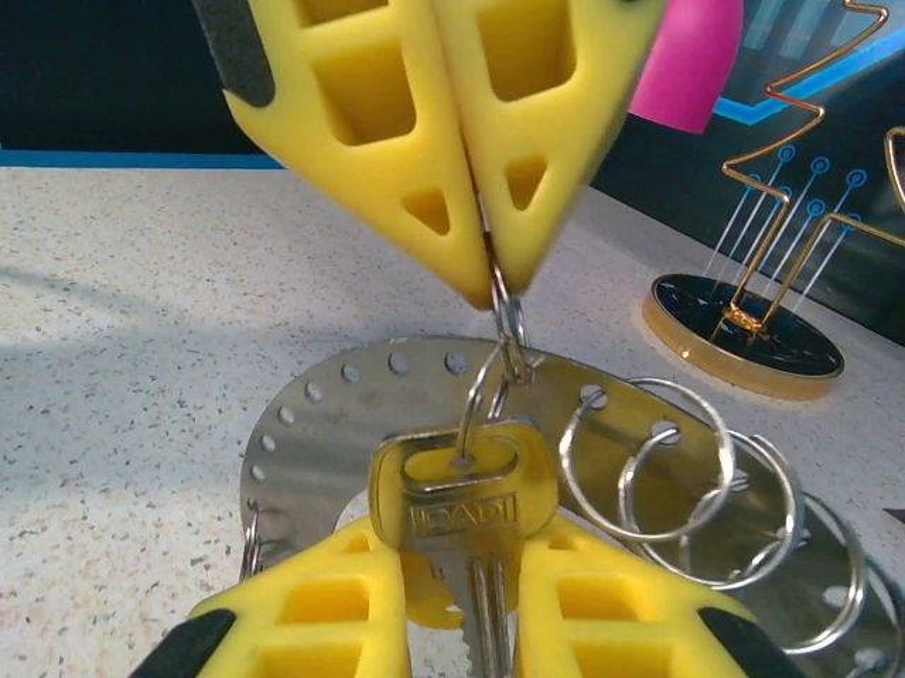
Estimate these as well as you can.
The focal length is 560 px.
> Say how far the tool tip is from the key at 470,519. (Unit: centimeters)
1.3 centimeters.
